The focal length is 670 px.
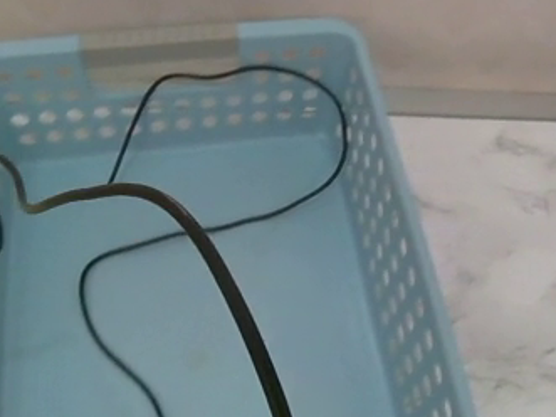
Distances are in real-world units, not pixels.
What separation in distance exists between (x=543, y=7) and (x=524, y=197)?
116mm

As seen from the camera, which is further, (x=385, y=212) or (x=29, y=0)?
(x=29, y=0)

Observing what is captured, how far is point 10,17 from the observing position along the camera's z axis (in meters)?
0.409

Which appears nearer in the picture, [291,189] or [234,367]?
[234,367]

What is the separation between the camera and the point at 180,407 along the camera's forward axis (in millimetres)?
321

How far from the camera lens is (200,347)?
338 millimetres

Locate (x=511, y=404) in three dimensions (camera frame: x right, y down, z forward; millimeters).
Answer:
(119, 100, 332)

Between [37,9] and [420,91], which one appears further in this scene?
[420,91]

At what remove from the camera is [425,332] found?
278 millimetres

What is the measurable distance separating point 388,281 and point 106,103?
0.179m

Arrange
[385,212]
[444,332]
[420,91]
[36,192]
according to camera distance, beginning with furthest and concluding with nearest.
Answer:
[420,91] > [36,192] > [385,212] > [444,332]

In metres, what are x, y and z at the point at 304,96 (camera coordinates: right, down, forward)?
(0.015, -0.064, 0.380)

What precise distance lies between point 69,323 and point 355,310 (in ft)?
0.488

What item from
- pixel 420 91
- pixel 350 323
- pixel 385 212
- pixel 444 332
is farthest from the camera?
pixel 420 91

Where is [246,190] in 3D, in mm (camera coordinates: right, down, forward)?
(-18, -10, 386)

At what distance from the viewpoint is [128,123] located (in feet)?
1.235

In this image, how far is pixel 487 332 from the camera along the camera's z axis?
0.352 meters

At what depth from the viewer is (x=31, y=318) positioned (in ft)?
1.123

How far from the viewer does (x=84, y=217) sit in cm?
37.4

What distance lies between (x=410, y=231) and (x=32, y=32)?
0.276m

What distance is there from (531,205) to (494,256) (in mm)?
45

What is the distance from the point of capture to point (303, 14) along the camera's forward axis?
16.00 inches

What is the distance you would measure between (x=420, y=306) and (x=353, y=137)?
0.113m
